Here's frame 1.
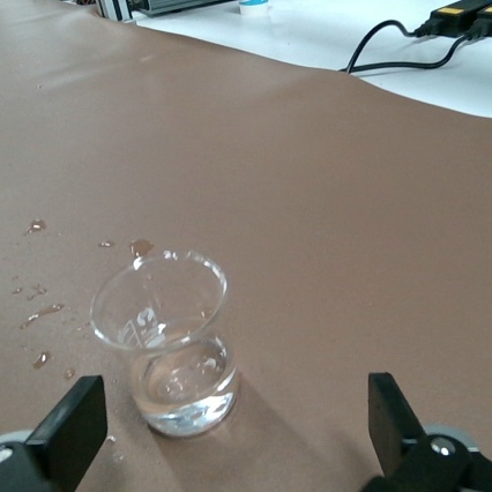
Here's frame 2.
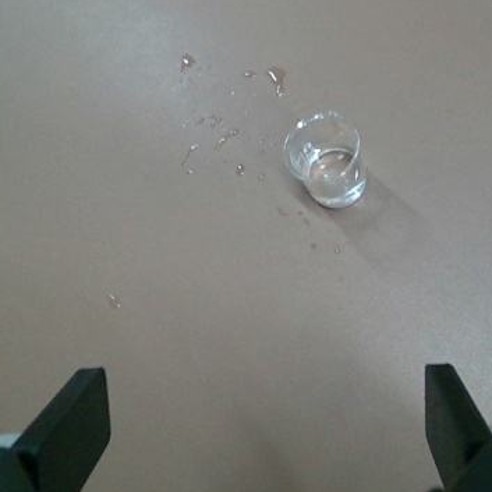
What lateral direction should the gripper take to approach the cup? Right
